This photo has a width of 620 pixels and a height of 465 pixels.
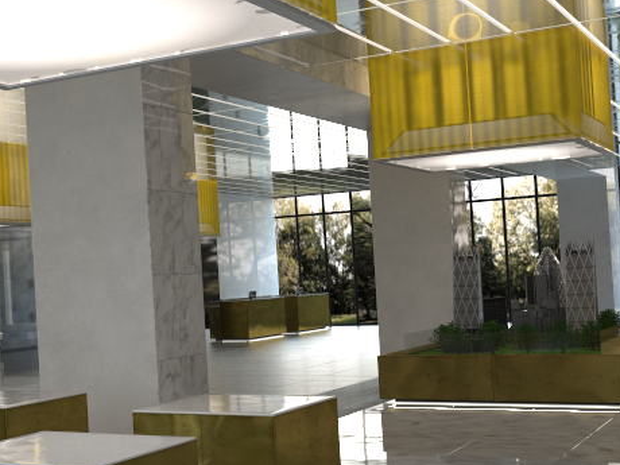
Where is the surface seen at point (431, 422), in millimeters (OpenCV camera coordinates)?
(1693, 2834, 18584)

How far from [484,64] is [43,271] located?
914 cm

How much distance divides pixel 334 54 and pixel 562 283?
7141 millimetres

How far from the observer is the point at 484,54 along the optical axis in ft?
67.0

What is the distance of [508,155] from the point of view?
21922 millimetres

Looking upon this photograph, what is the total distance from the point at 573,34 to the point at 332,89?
140 inches

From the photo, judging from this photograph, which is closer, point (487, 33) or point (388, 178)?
point (487, 33)

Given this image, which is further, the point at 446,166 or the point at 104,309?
the point at 446,166

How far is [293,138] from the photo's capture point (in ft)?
105

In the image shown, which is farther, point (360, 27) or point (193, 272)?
point (360, 27)

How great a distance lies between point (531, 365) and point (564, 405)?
0.83 meters

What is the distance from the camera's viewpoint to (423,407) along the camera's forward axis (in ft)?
67.6

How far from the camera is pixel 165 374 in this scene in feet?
44.9

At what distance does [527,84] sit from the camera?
795 inches

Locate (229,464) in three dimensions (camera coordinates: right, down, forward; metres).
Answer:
(-0.64, 1.93, 9.86)

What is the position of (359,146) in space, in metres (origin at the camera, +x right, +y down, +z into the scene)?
(1.27, -2.45, 35.30)

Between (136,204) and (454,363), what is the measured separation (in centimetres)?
869

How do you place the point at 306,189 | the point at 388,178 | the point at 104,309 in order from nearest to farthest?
the point at 104,309, the point at 388,178, the point at 306,189

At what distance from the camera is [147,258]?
1356 cm

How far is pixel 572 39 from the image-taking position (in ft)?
65.6

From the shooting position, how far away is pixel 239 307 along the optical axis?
144 feet

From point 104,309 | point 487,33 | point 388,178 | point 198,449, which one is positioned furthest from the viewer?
point 388,178

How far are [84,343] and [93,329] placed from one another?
8.4 inches
